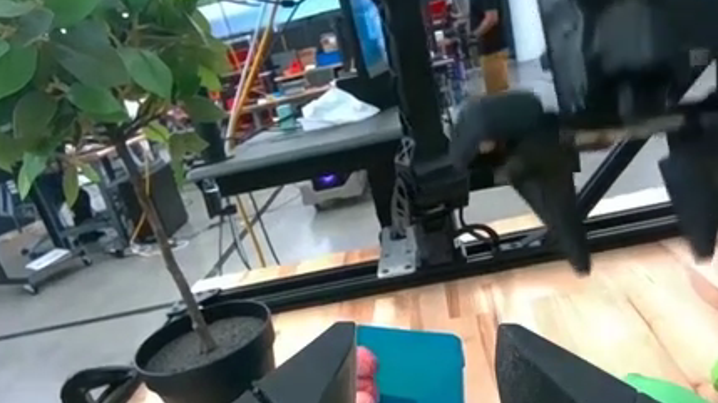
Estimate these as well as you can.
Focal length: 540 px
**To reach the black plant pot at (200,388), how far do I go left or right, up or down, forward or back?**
Left by 16.9 centimeters, then down by 22.4 centimeters, then forward by 31.3 centimeters

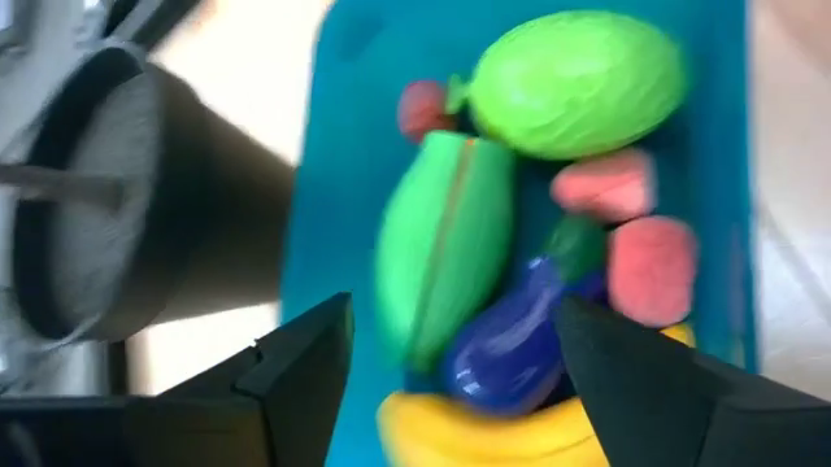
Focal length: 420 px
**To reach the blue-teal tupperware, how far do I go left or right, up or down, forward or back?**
Left by 2.2 centimeters, then up by 7.5 centimeters, then forward by 11.5 centimeters

